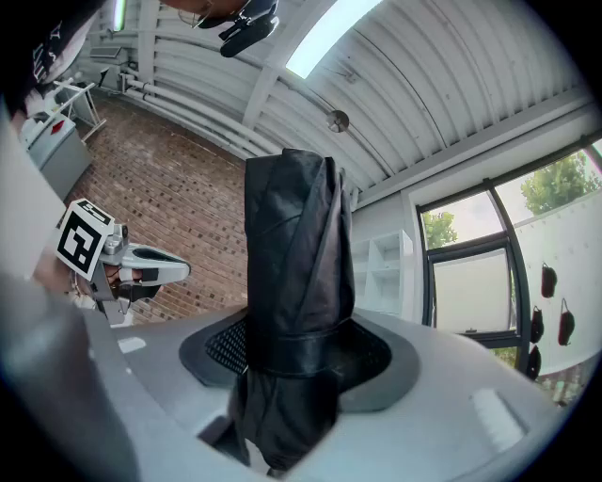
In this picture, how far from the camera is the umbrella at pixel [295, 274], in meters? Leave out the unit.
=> 0.07
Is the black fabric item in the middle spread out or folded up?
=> Folded up
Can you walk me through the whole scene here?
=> A fisheye view shows a dark, folded fabric item that looks like a closed umbrella, held upright in front of a grey device. Behind it is a room with a brick-patterned floor, a white corrugated ceiling with a bright strip light, and white shelving. Large dark-framed windows on the right look out on trees and a pale wall with dark items hanging on it.
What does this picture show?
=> It shows a wrapped-up black fabric item, apparently a folded umbrella, in front of a grey device in a room with a brick-patterned floor and large windows.
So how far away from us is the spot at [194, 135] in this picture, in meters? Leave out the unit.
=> 1.35
